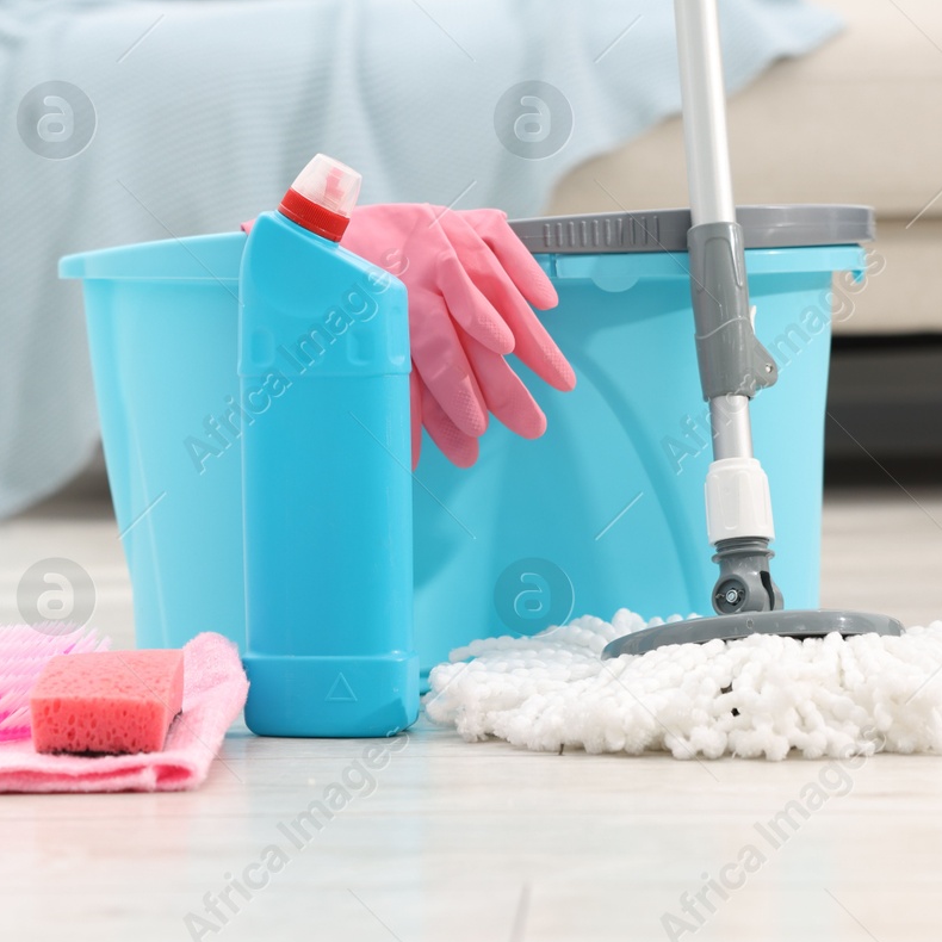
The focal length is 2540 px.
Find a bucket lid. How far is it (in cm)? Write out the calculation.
Location: (680, 219)
Endpoints: (515, 231), (871, 223)
Size in pixels = √((871 − 515)² + (231 − 223)²) = 356 px
Real size ≈ 20.3 cm
Distance = focal length × real size ÷ size in pixels = 2540 × 20.3 ÷ 356 = 144.8 cm
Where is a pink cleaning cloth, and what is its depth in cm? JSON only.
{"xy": [24, 767], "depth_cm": 124.7}
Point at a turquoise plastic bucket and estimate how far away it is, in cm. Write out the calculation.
Location: (518, 490)
Endpoints: (105, 445), (820, 445)
Size in pixels = 820 − 105 = 715 px
Real size ≈ 41.6 cm
Distance = focal length × real size ÷ size in pixels = 2540 × 41.6 ÷ 715 = 147.8 cm
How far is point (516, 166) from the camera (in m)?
2.277
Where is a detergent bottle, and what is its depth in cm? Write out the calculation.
Location: (324, 471)
Endpoints: (314, 162), (336, 735)
Size in pixels = √((336 − 314)² + (735 − 162)²) = 573 px
Real size ≈ 29.9 cm
Distance = focal length × real size ÷ size in pixels = 2540 × 29.9 ÷ 573 = 132.5 cm
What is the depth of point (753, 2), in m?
2.321
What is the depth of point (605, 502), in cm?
147.4
